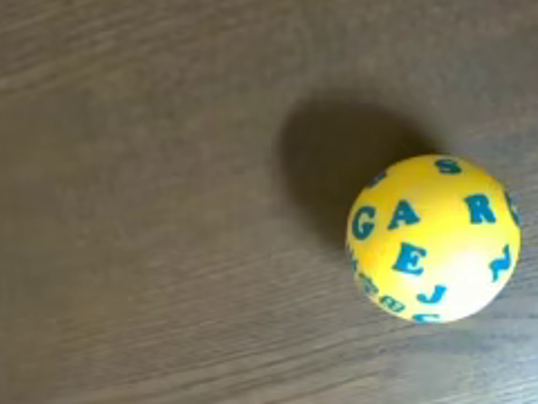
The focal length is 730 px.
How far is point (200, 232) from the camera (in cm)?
33.1
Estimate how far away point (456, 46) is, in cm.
31.2
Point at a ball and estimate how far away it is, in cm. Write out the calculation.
Position in the image: (436, 241)
Endpoints: (348, 239), (518, 239)
Apparent span = 518 − 348 = 170 px
True span ≈ 6.2 cm
Depth = focal length × true span ÷ apparent span = 730 × 6.2 ÷ 170 = 26.6 cm
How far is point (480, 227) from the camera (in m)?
0.261
